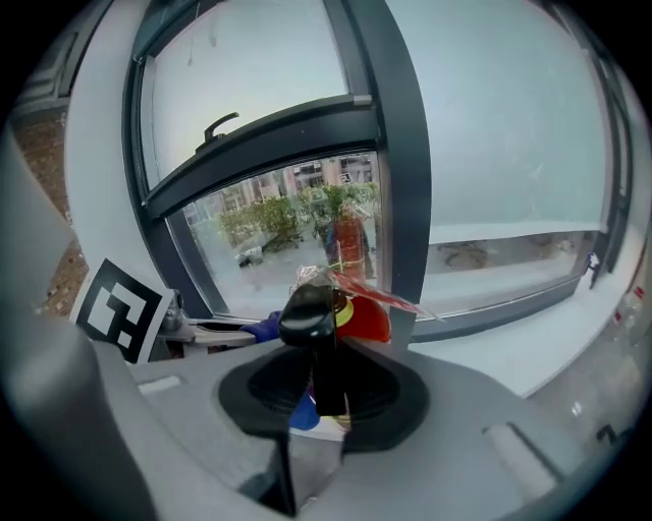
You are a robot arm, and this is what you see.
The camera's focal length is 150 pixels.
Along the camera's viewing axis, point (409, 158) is 21.1 cm out.
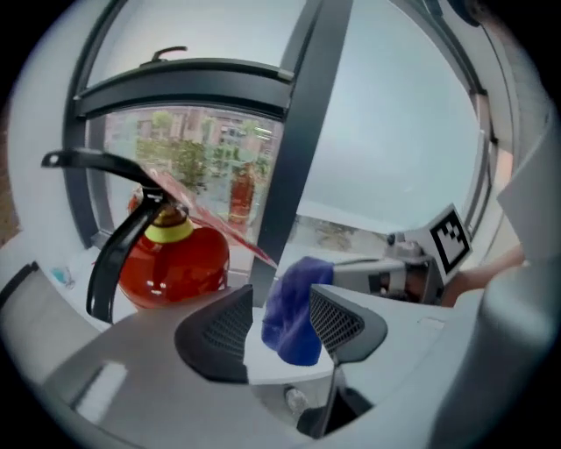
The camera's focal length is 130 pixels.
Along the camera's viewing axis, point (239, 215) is 45.3 cm out.
